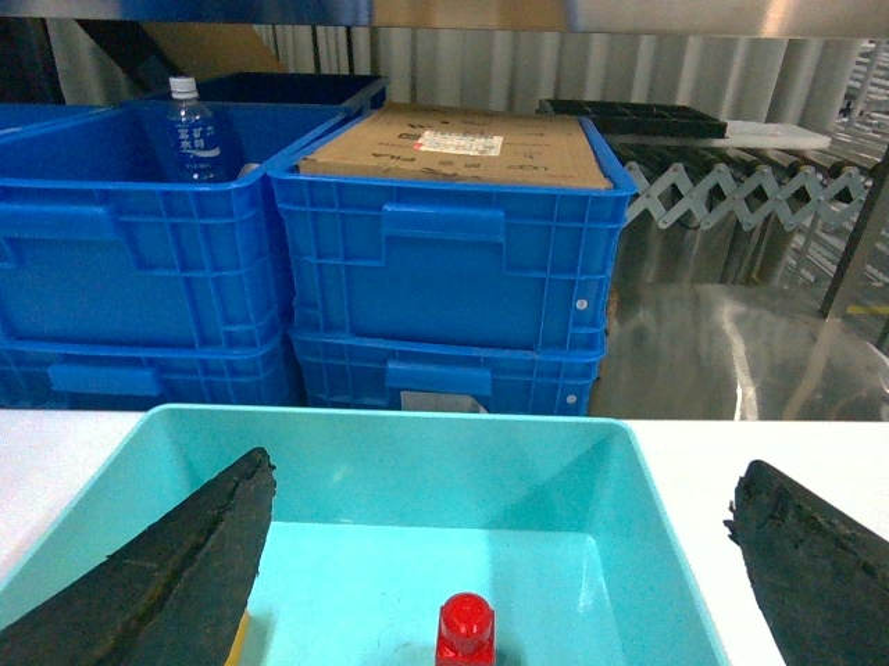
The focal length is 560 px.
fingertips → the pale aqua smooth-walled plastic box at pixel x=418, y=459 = 0.283 meters.
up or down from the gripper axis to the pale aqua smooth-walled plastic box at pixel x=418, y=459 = Down.
